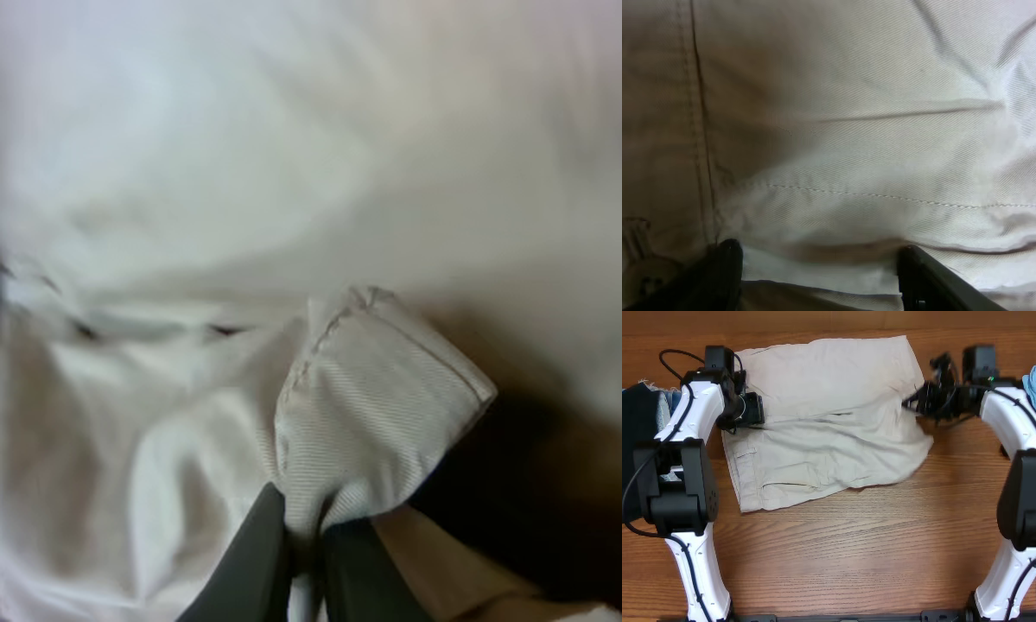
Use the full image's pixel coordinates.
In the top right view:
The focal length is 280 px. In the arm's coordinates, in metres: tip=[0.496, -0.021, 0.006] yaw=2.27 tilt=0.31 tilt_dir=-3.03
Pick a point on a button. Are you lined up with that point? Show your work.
Button: pixel (640, 278)
Spot straight below the gripper: (819, 252)
Offset right in the picture ≈ -0.059 m
Offset up in the picture ≈ -0.007 m
Picture right, in the arm's axes = (cos(yaw), sin(yaw)) = (cos(2.27), sin(2.27)) = (-0.644, 0.765)
Picture up, in the arm's axes = (-sin(yaw), cos(yaw)) = (-0.765, -0.644)
Move = offset right · picture right + offset up · picture up = -0.059 · (-0.644, 0.765) + (-0.007) · (-0.765, -0.644) = (0.043, -0.041) m
Goal = tip + move = (0.496, -0.021) + (0.043, -0.041) = (0.539, -0.062) m
Length of the move = √(0.043² + (-0.041)²) = 0.059 m
Lined up (within 0.02 m)? 0.059 ≥ 0.02, so no
